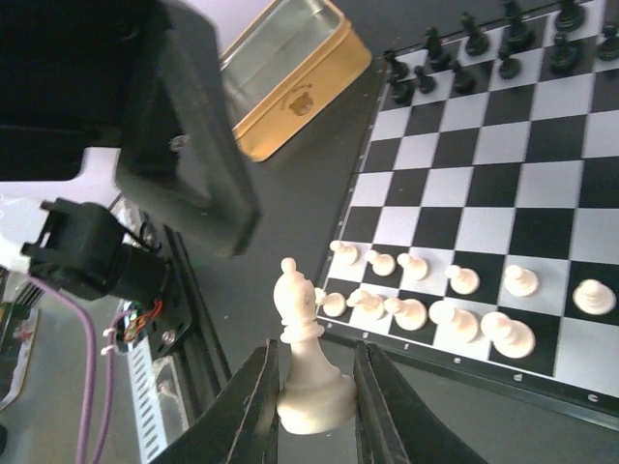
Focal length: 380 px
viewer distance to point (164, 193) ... 11.3 cm
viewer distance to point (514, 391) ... 19.5 cm
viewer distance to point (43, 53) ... 10.8 cm
